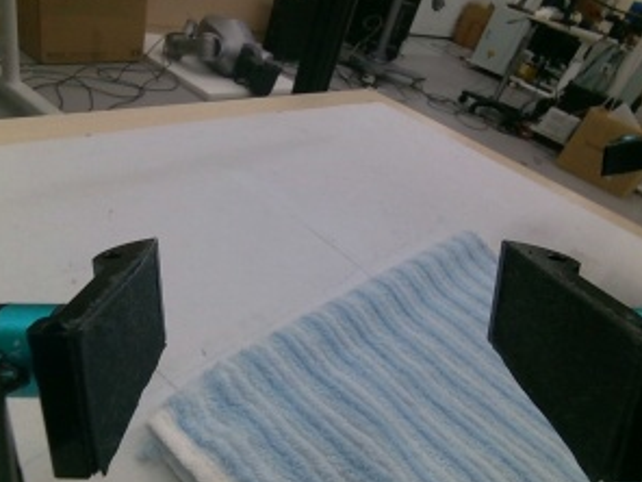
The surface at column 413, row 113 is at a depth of 2 ft.
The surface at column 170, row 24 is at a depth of 8 ft.
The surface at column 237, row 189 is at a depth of 1 ft.
